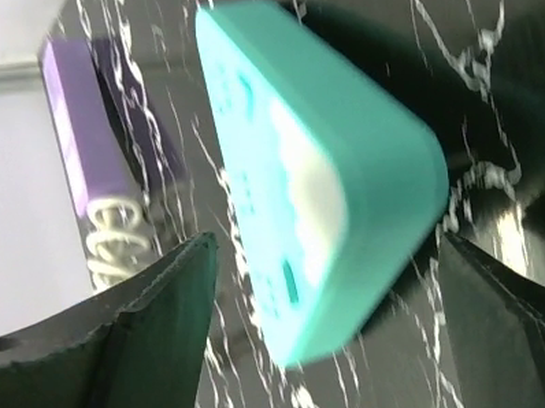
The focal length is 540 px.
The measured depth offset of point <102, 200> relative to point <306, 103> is 29 cm.
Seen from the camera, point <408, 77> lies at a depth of 17 cm.
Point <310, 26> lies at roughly 21 cm from the camera.
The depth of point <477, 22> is 14 cm.
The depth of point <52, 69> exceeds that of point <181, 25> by 18 cm.
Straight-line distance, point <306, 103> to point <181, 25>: 18 cm.
